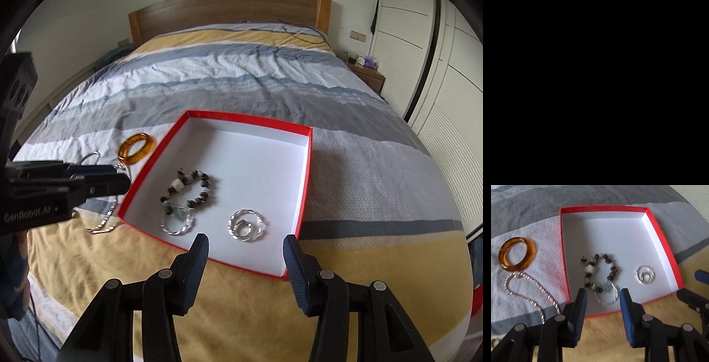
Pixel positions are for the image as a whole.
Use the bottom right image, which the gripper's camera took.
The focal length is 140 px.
Between the spot at pixel <554, 282> and the spot at pixel <705, 287>, the object deeper in the scene is the spot at pixel <705, 287>.
The distance from the camera to the spot at pixel <661, 217> comes out to 338 mm.
The nearer to the camera, of the spot at pixel <578, 321> and the spot at pixel <702, 219>, is the spot at pixel <578, 321>.
The 3D distance between the spot at pixel <578, 321> and the spot at pixel <661, 217> comes to 368 mm.
Seen from the camera, the spot at pixel <546, 204> lies further off than the spot at pixel <653, 331> by about 222 mm.
Going straight from the spot at pixel <554, 282> to the spot at pixel <705, 287> covers 340 mm.
